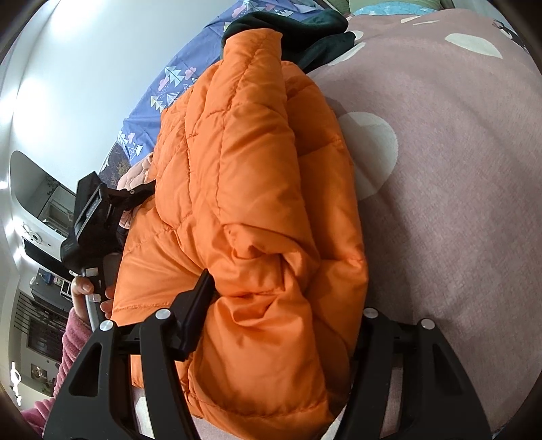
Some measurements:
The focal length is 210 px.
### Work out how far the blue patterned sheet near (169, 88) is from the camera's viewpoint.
89.5 cm

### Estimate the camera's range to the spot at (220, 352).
6.7 cm

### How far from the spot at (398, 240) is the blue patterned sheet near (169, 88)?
126.6 cm

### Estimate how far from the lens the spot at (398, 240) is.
8.9 cm

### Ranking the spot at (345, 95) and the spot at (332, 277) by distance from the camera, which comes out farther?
the spot at (345, 95)

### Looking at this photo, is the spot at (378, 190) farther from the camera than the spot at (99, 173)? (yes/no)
no

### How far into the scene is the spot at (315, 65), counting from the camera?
24.5 cm

